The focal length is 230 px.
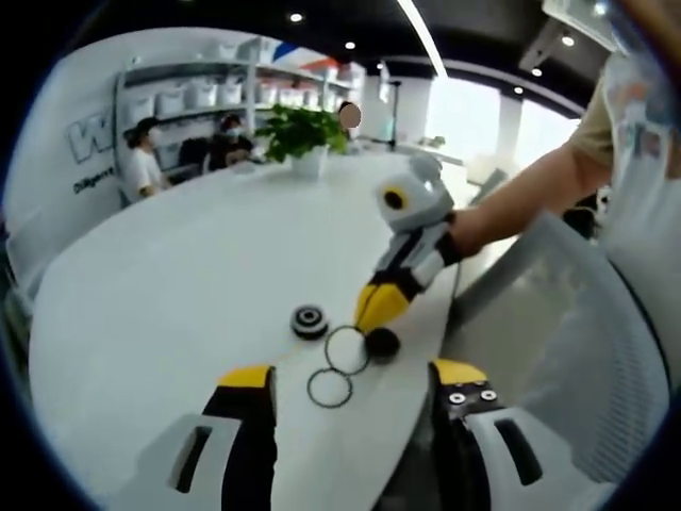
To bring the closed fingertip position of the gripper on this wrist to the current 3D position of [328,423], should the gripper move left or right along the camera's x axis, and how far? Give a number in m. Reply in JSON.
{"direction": "left", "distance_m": 0.021}

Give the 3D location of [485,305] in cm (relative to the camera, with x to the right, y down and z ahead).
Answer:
(18.7, 5.9, 26.2)

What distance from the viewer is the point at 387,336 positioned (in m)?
0.23

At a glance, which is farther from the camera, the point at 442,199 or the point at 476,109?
the point at 476,109

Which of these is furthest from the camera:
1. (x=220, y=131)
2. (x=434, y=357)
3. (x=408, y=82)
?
(x=408, y=82)

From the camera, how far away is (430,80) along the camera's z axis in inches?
138.57

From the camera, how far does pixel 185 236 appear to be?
1.393 feet

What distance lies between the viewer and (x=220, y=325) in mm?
246

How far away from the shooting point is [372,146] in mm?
1863

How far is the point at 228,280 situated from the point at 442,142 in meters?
4.48

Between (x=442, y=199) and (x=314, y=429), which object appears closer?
(x=314, y=429)

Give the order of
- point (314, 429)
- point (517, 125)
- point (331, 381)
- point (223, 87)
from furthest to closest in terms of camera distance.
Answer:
point (517, 125)
point (223, 87)
point (331, 381)
point (314, 429)

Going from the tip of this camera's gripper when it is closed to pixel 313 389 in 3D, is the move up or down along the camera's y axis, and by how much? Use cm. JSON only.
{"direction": "down", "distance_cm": 6.7}

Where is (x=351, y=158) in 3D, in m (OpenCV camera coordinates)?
(0.026, -0.647, 1.315)

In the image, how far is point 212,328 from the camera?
241 mm

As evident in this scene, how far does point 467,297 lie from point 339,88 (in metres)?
4.39

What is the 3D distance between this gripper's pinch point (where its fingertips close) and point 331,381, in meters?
0.11

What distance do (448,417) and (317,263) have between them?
0.32 metres

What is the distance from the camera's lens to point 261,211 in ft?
1.79

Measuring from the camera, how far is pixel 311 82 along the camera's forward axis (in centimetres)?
267.8

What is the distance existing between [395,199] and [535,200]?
0.628 feet

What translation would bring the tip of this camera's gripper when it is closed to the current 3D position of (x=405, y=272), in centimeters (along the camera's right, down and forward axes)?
(4.8, -4.9, 7.9)

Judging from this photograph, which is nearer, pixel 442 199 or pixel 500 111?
pixel 442 199

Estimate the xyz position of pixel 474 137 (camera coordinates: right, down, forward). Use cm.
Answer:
(264.6, -258.3, 367.7)

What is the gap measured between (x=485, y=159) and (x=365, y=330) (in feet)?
16.73

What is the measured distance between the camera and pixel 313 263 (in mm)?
369

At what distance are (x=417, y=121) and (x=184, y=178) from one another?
14.742 feet
